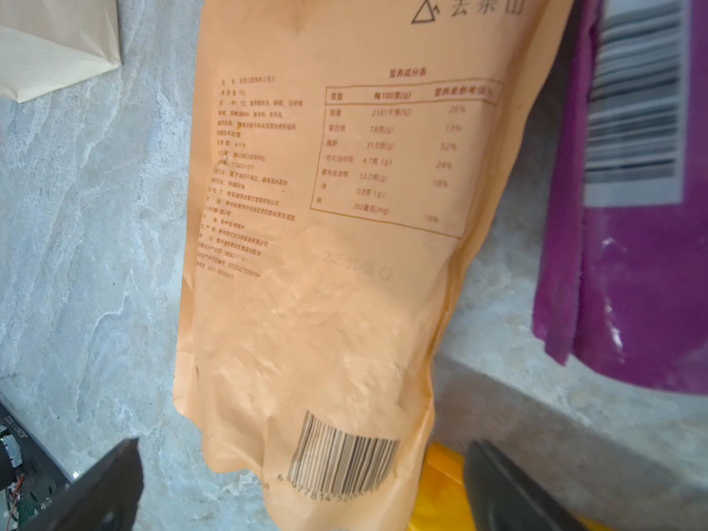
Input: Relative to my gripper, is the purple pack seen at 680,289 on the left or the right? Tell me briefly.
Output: To line up with the purple pack seen at 680,289, the gripper must shift right.
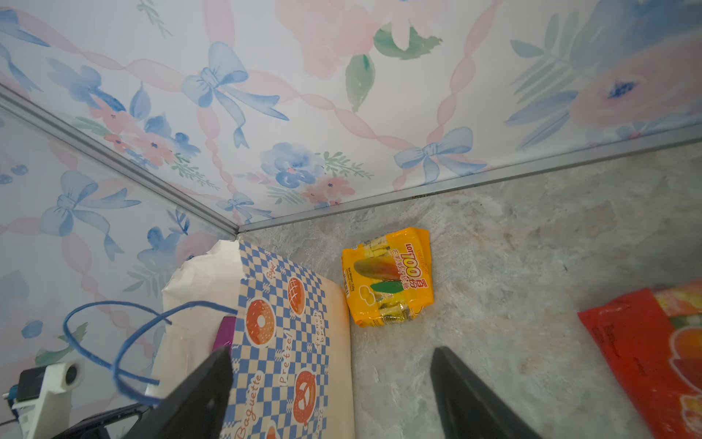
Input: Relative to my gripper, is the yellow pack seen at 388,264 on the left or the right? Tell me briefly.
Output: To line up with the yellow pack seen at 388,264, the gripper must shift right.
